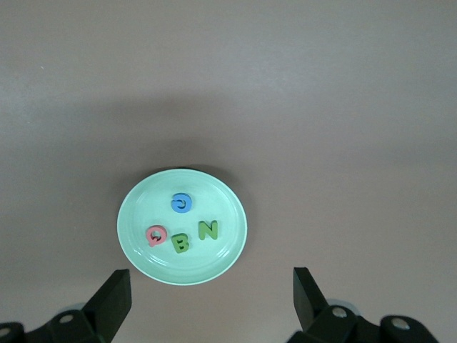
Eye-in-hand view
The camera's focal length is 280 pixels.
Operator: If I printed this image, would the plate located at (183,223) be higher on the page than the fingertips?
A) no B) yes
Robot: B) yes
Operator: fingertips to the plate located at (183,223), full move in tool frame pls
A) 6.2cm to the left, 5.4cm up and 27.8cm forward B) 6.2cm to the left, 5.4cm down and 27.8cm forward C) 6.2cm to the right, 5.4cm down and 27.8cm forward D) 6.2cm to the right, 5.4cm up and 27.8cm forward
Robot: B) 6.2cm to the left, 5.4cm down and 27.8cm forward
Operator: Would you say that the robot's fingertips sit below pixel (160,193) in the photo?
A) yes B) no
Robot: A) yes
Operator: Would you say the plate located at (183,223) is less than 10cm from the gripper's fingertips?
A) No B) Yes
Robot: A) No
